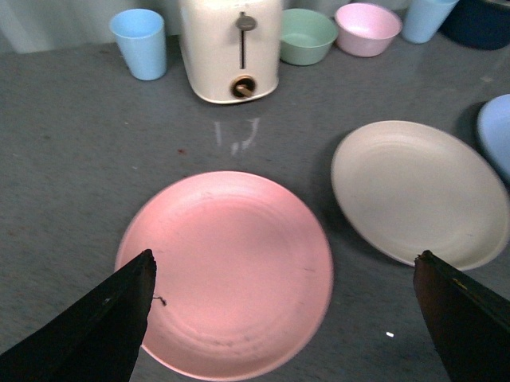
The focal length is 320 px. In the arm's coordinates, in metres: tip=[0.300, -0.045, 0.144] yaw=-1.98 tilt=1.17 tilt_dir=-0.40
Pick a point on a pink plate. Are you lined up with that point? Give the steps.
Pink plate: pixel (241, 251)
Going straight down, the gripper lands at: (262, 369)
Offset right in the image ~ -0.023 m
Offset up in the image ~ 0.125 m
Image right, in the arm's axes = (cos(yaw), sin(yaw)) = (cos(-1.98), sin(-1.98)) = (-0.398, -0.917)
Image up, in the arm's axes = (-sin(yaw), cos(yaw)) = (0.917, -0.398)
Move = offset right * image right + offset up * image up = -0.023 * (-0.398, -0.917) + 0.125 * (0.917, -0.398) = (0.124, -0.029) m
Target = tip + move = (0.300, -0.045) + (0.124, -0.029) = (0.424, -0.074) m
Length of the move = sqrt(0.124**2 + (-0.029)**2) = 0.127 m
Lined up (within 0.02 m)? 0.127 >= 0.02, so no
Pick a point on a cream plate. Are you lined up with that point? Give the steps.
Cream plate: pixel (415, 190)
Going straight down, the gripper lands at: (262, 369)
Offset right in the image ~ 0.203 m
Offset up in the image ~ 0.215 m
Image right, in the arm's axes = (cos(yaw), sin(yaw)) = (cos(-1.98), sin(-1.98)) = (-0.398, -0.917)
Image up, in the arm's axes = (-sin(yaw), cos(yaw)) = (0.917, -0.398)
Move = offset right * image right + offset up * image up = 0.203 * (-0.398, -0.917) + 0.215 * (0.917, -0.398) = (0.116, -0.272) m
Target = tip + move = (0.300, -0.045) + (0.116, -0.272) = (0.416, -0.317) m
Length of the move = sqrt(0.116**2 + (-0.272)**2) = 0.296 m
Lined up (within 0.02 m)? 0.296 >= 0.02, so no
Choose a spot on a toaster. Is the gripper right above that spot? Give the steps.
Toaster: pixel (229, 39)
Going straight down, the gripper lands at: (262, 369)
Offset right in the image ~ -0.043 m
Offset up in the image ~ 0.341 m
Image right, in the arm's axes = (cos(yaw), sin(yaw)) = (cos(-1.98), sin(-1.98)) = (-0.398, -0.917)
Image up, in the arm's axes = (-sin(yaw), cos(yaw)) = (0.917, -0.398)
Move = offset right * image right + offset up * image up = -0.043 * (-0.398, -0.917) + 0.341 * (0.917, -0.398) = (0.330, -0.096) m
Target = tip + move = (0.300, -0.045) + (0.330, -0.096) = (0.630, -0.141) m
Length of the move = sqrt(0.330**2 + (-0.096)**2) = 0.344 m
Lined up (within 0.02 m)? 0.344 >= 0.02, so no
